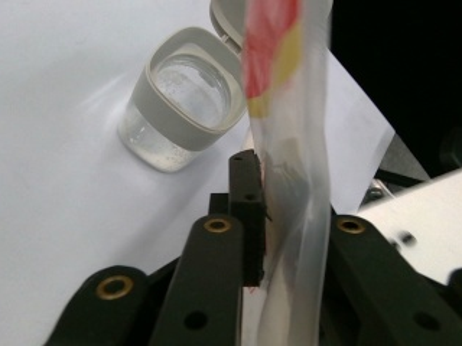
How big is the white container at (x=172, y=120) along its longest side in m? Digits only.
0.126
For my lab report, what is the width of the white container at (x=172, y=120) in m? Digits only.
0.067
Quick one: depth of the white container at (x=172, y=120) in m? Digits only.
0.208
